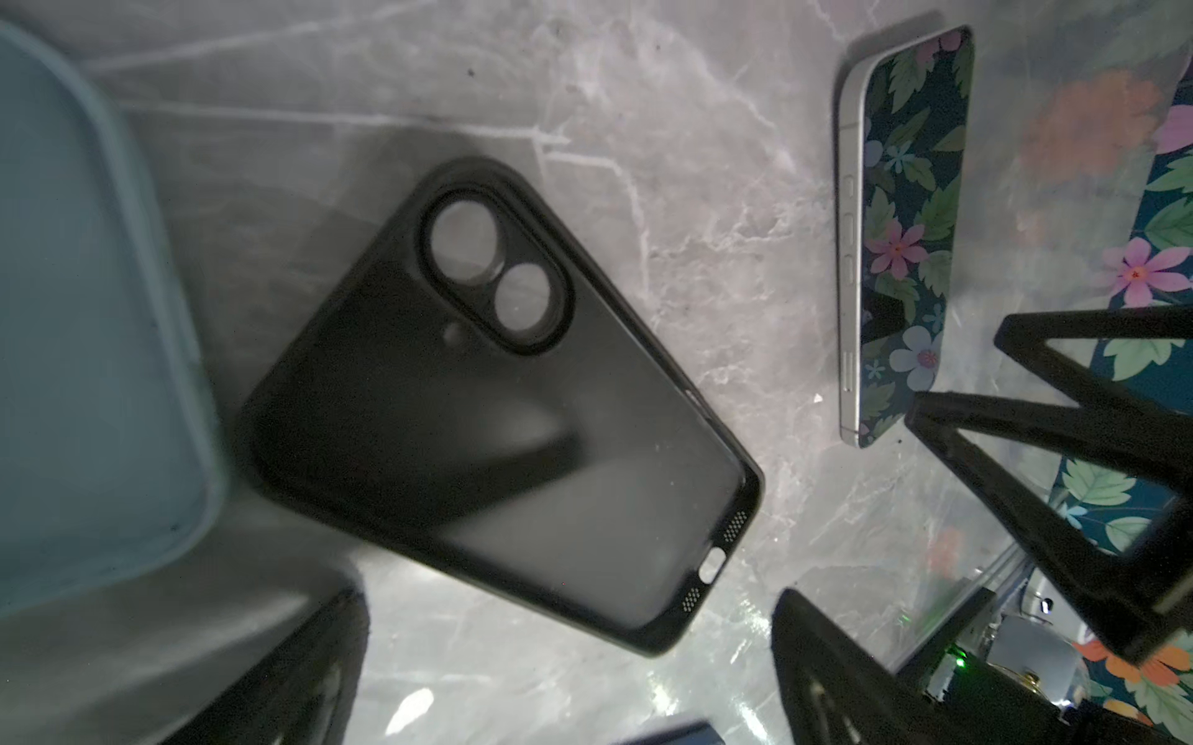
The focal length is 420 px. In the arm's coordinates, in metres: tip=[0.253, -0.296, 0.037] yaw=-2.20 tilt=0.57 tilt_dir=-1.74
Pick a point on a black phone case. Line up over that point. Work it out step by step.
Black phone case: pixel (532, 459)
Where the gripper would land: (520, 551)
Error right in the picture: about 0.003 m
Error up in the picture: about 0.026 m
Picture right, in the arm's axes = (cos(yaw), sin(yaw)) = (cos(-2.20), sin(-2.20)) = (-0.589, -0.808)
Picture up, in the arm's axes = (-sin(yaw), cos(yaw)) = (0.808, -0.589)
Move = error right * picture right + error up * picture up = 0.003 * (-0.589, -0.808) + 0.026 * (0.808, -0.589) = (0.019, -0.018) m
New position = tip + move = (0.253, -0.296) + (0.019, -0.018) = (0.272, -0.314) m
Distance to move = sqrt(0.019^2 + (-0.018)^2) = 0.026 m
Lined up to begin with (within 0.02 m)? 0.026 >= 0.02, so no
